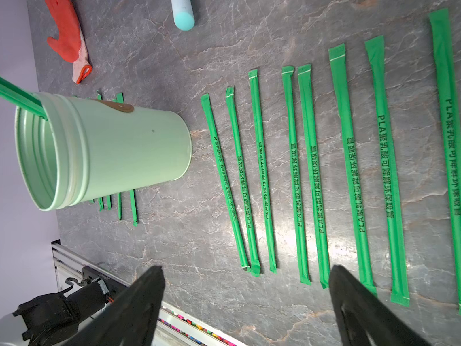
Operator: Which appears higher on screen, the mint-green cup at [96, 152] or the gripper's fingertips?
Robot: In the frame, the mint-green cup at [96, 152] appears higher than the gripper's fingertips.
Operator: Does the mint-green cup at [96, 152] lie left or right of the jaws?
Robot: Pretty sure it's left.
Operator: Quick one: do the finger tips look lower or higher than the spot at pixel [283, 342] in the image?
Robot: The finger tips are higher in the image.
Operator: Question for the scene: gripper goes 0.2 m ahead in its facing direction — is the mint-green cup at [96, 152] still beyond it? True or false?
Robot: false
